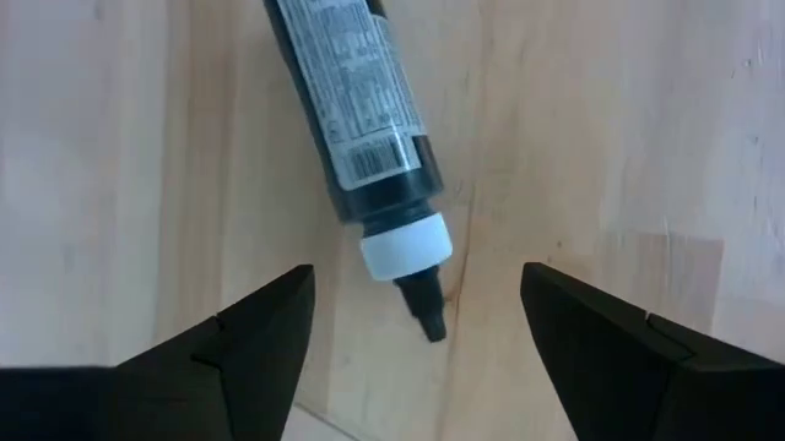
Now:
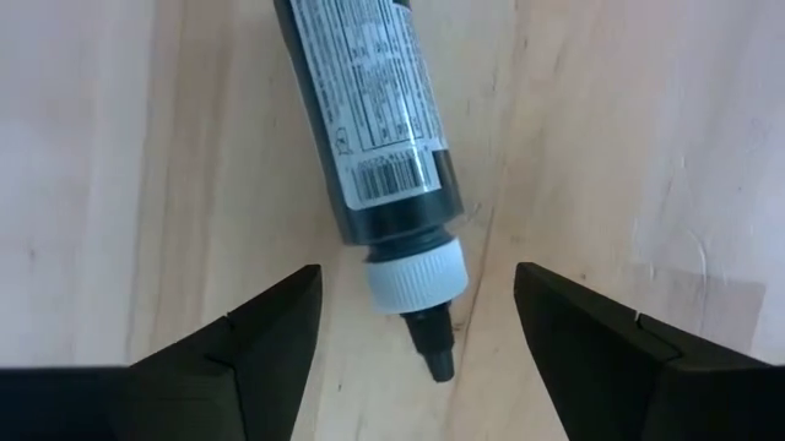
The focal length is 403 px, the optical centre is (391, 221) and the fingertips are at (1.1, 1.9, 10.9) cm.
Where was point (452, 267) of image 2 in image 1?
[436, 235]
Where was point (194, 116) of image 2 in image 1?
[205, 124]
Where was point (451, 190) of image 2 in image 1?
[431, 168]
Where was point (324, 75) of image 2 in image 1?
[315, 78]
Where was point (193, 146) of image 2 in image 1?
[205, 149]
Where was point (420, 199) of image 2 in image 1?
[403, 176]
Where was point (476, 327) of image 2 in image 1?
[466, 297]
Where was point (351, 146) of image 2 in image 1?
[342, 136]
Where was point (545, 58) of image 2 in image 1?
[509, 52]
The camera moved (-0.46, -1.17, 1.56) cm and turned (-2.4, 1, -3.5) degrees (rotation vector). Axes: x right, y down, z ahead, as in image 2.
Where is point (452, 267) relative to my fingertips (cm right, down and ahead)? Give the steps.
In image 1: (436, 235)
Lens distortion: small
Corrected for the turn = (436, 235) rotated by (2.4, -1, 3.5) degrees = (428, 221)
Disparity in y = 221 - 267 = -46 px
Pixels from centre = 221 - 221 = 0 px
Depth = (focal length · move down - pixels from centre · move ahead) / disparity = (403 · (-1.17) - 0 · 1.56) / (-46) = (-471.51 - 0) / (-46) = -471.51 / (-46) = 10.3 cm
Right of the camera = (x - centre x) · depth / focal length = (452 - 391) · 10.3 / 403 = 1.6 cm
Down from the camera = (y - centre y) · depth / focal length = (267 - 221) · 10.3 / 403 = 1.2 cm
From the fingertips = (right, down, depth) - fingertips = (1.6, 1.2, 10.3) - (1.1, 1.9, 10.9) = (0.5, -0.7, -0.6) cm
Between the fingers? yes
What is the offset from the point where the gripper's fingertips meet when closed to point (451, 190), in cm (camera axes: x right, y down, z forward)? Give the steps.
In image 1: (431, 168)
Lens distortion: small
Corrected for the turn = (431, 168) rotated by (2.4, -1, 3.5) degrees = (428, 153)
Disparity in y = 153 - 190 = -37 px
Pixels from centre = 153 - 221 = -68 px
Depth = (focal length · move down - pixels from centre · move ahead) / disparity = (403 · (-1.17) - (-68) · 1.56) / (-37) = (-471.51 - (-106.08)) / (-37) = -365.43 / (-37) = 9.9 cm
Right of the camera = (x - centre x) · depth / focal length = (451 - 391) · 9.9 / 403 = 1.5 cm
Down from the camera = (y - centre y) · depth / focal length = (190 - 221) · 9.9 / 403 = -0.8 cm
From the fingertips = (right, down, depth) - fingertips = (1.5, -0.8, 9.9) - (1.1, 1.9, 10.9) = (0.4, -2.7, -1.0) cm
Between the fingers? no
